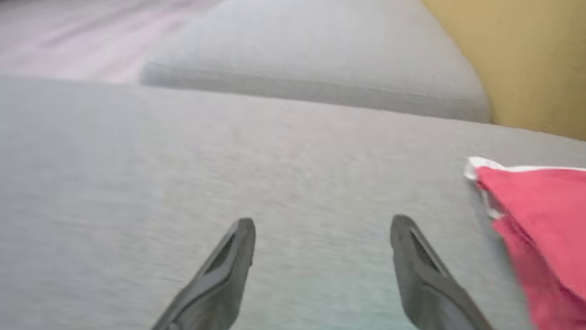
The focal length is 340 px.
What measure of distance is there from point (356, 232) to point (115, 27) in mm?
2022

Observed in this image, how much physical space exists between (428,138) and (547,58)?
285 millimetres

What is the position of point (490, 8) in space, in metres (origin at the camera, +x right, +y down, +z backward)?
(0.363, -0.288, -0.624)

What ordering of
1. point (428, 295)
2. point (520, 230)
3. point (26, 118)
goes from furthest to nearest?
1. point (26, 118)
2. point (520, 230)
3. point (428, 295)

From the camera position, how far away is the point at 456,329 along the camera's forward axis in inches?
2.47

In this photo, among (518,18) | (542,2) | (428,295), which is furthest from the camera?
(518,18)

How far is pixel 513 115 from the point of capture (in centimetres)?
49.0

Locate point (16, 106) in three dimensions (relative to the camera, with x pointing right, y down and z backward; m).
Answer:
(-0.227, -0.047, -0.295)

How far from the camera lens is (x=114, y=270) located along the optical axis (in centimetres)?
15.8

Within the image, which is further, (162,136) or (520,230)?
(162,136)

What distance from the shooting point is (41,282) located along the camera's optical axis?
0.152 m

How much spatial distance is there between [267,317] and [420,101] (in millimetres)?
431

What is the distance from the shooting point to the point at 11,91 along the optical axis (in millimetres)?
325

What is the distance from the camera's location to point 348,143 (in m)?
0.269

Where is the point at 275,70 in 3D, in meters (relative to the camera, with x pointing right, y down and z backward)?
(-0.024, -0.136, -0.513)

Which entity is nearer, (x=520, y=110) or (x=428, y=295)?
(x=428, y=295)

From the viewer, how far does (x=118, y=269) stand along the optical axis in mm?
159

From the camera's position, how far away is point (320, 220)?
0.629 feet

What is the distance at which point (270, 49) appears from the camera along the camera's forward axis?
542mm

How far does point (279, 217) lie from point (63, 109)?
22.0 cm

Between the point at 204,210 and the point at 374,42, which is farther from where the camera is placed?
the point at 374,42

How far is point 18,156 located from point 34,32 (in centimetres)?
193.5

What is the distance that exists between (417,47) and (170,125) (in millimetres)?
473
